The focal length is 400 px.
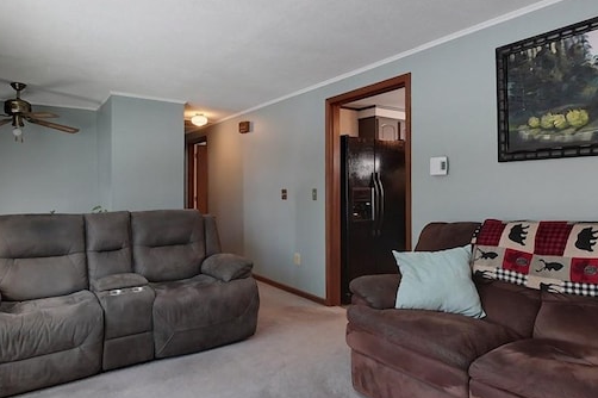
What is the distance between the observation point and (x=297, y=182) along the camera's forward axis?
4591 millimetres

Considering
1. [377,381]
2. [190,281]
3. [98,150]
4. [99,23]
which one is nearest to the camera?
[377,381]

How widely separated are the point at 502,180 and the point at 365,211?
5.77ft

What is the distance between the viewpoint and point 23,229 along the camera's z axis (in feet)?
9.36

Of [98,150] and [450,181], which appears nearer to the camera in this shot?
[450,181]

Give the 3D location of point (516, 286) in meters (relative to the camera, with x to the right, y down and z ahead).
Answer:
(1.18, 0.47, 2.24)

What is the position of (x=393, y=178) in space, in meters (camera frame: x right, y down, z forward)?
(1.08, -0.24, 4.61)

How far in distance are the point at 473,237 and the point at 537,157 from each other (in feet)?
2.03

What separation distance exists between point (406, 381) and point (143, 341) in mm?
1740

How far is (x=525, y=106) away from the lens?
2.55 m

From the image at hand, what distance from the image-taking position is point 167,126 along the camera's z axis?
483 centimetres

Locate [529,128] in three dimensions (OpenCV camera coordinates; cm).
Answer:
(143, -44, 253)

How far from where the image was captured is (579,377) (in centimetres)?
151

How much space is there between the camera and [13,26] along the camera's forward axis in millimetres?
2641

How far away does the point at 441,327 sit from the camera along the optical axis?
1.98 meters

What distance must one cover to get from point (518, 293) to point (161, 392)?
83.0 inches

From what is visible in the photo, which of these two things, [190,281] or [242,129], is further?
[242,129]

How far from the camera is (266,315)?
152 inches

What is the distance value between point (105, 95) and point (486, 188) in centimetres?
421

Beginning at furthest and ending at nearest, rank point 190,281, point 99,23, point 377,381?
1. point 190,281
2. point 99,23
3. point 377,381

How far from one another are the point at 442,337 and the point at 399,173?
2.97 meters

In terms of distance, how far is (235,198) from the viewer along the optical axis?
230 inches

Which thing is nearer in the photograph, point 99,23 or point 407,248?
point 99,23
